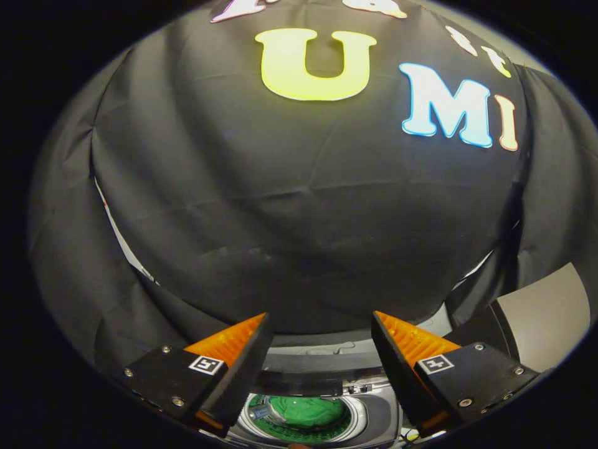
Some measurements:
Q1. Need depth of the spot at pixel (289,177) from the camera. Answer in a sentence.
A1. From the look of it, the spot at pixel (289,177) is 19.9 inches from the camera.

Q2. farther from camera: the spot at pixel (213,312) than the spot at pixel (478,138)? (Y/N)
A2. Y

Q3. Is the spot at pixel (268,110) at a shallower depth than the spot at pixel (397,188)? (Y/N)
A3. Y

Q4. Depth estimate for the spot at pixel (243,106), please. Answer in a sentence.
A4. The distance from the camera to the spot at pixel (243,106) comes out to 15.5 inches.

Q5. camera to the spot at pixel (405,104) distance pls
Answer in a sentence.
A5. From the lens, the spot at pixel (405,104) is about 16.3 inches away.

